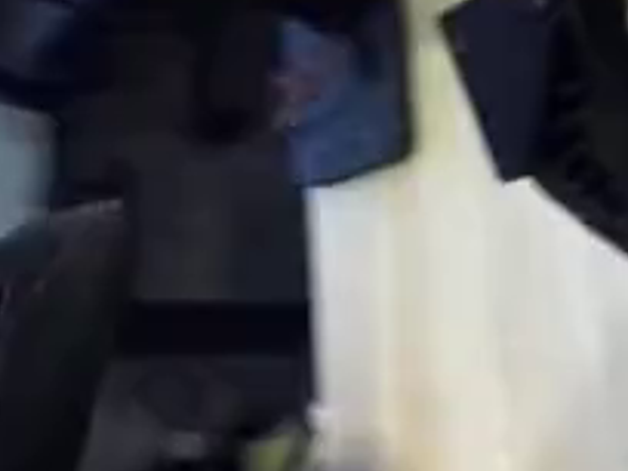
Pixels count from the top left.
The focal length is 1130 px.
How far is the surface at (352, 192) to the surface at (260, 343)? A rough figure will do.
127 cm.
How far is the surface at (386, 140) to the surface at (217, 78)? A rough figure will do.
172 cm.
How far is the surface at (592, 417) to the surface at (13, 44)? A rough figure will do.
142 cm.
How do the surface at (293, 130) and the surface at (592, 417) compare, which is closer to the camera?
The surface at (592, 417).
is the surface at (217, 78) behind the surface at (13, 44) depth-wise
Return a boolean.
True
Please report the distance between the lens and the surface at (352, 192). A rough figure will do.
49 cm.
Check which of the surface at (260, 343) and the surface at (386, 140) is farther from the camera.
The surface at (260, 343).
